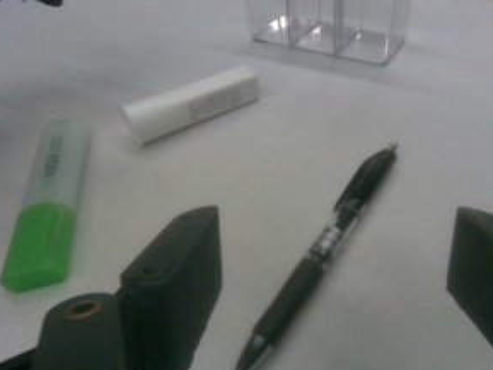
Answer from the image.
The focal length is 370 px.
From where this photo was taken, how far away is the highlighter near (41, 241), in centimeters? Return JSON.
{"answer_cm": 17}

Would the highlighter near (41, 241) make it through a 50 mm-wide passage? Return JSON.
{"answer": true}

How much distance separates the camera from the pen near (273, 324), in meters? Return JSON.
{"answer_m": 0.14}

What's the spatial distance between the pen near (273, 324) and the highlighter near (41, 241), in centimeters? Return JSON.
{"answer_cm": 11}

